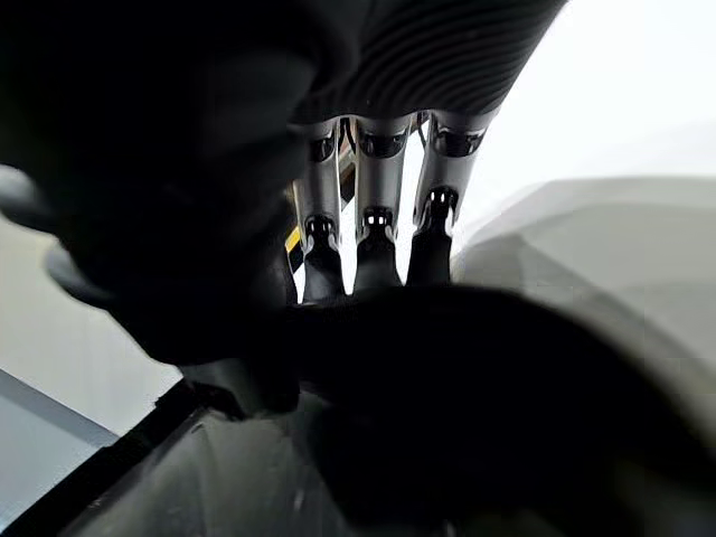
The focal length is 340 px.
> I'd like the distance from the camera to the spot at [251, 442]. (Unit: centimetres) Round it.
8 centimetres
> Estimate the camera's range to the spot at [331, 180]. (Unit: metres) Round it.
0.12 metres
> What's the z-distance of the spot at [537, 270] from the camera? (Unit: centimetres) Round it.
15 centimetres
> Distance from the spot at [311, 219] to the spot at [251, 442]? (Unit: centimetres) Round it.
8 centimetres
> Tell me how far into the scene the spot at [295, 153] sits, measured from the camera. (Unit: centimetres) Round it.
6 centimetres
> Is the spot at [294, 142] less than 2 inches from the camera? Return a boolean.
False
